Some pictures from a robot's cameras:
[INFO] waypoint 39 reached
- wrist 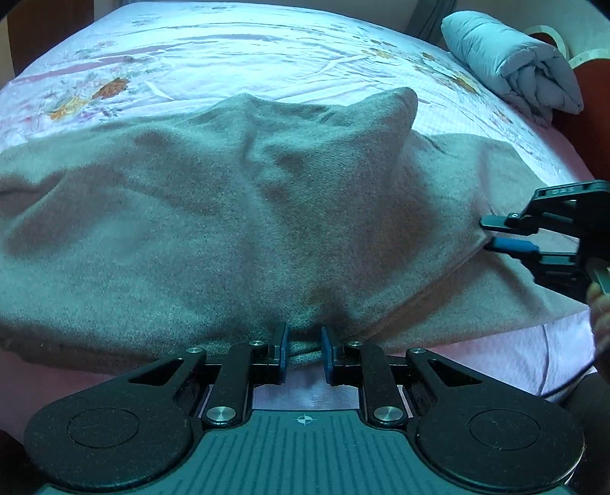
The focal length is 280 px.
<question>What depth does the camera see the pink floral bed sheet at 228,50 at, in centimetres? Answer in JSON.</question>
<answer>{"estimate_cm": 37.8}</answer>
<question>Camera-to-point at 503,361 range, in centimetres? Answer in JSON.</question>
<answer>{"estimate_cm": 17.9}</answer>
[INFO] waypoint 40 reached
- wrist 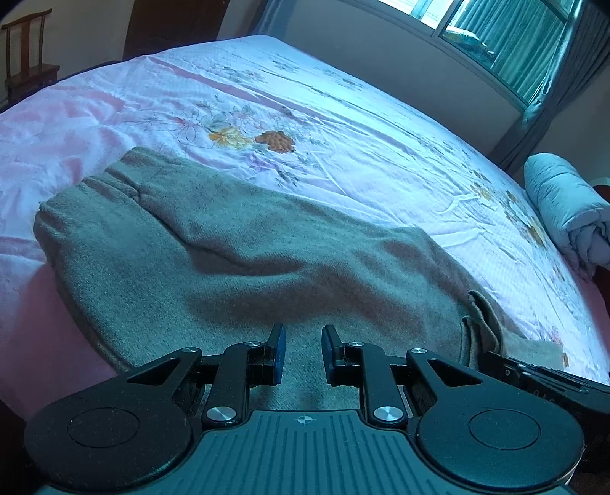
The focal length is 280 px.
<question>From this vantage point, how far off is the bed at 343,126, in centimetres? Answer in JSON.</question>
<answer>{"estimate_cm": 51.2}</answer>
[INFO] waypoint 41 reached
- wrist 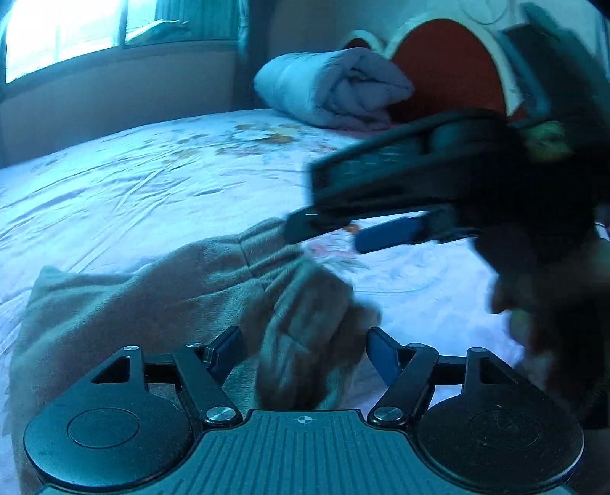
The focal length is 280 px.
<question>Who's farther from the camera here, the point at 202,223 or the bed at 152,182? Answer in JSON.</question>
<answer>{"estimate": "bed at 152,182"}</answer>
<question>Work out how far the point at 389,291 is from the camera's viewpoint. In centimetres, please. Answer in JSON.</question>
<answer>{"estimate_cm": 31.5}</answer>
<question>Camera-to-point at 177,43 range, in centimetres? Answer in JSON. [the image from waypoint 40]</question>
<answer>{"estimate_cm": 136.7}</answer>
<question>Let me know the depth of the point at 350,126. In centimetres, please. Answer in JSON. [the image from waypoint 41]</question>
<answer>{"estimate_cm": 101.7}</answer>
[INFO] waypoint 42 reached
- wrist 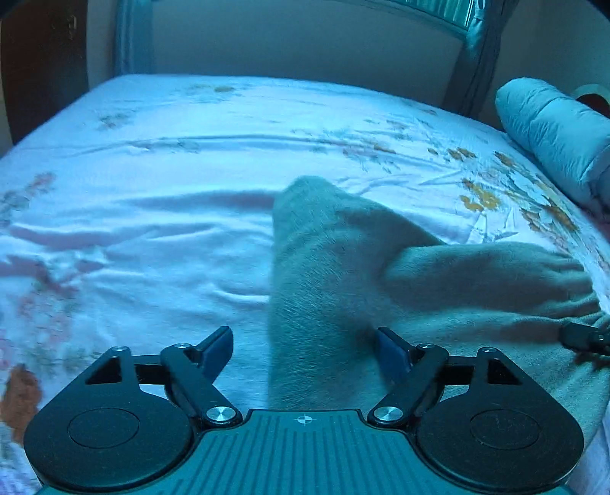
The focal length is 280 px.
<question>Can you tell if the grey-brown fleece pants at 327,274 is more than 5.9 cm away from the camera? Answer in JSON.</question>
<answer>{"estimate": true}</answer>
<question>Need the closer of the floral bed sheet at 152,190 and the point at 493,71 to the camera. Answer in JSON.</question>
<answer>{"estimate": "floral bed sheet at 152,190"}</answer>
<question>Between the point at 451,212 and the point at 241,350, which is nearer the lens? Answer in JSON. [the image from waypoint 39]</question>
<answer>{"estimate": "point at 241,350"}</answer>
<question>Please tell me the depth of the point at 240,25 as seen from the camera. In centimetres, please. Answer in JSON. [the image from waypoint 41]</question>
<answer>{"estimate_cm": 131.1}</answer>
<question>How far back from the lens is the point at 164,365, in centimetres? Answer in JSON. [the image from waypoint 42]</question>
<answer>{"estimate_cm": 8.2}</answer>
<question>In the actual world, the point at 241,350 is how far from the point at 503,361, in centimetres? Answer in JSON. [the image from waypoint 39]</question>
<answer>{"estimate_cm": 20.8}</answer>
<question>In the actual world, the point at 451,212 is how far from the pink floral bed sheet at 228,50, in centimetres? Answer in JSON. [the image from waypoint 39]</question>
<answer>{"estimate_cm": 44.3}</answer>
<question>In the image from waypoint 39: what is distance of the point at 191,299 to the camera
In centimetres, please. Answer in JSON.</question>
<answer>{"estimate_cm": 13.9}</answer>
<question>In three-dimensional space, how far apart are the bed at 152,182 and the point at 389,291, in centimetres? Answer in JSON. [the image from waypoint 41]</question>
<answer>{"estimate_cm": 49.0}</answer>
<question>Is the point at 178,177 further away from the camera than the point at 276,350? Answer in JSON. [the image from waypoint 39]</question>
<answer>{"estimate": true}</answer>
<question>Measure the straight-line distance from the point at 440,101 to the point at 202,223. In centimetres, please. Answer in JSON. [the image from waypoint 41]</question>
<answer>{"estimate_cm": 117.3}</answer>
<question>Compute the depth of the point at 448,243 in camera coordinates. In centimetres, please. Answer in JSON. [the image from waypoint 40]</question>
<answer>{"estimate_cm": 37.8}</answer>
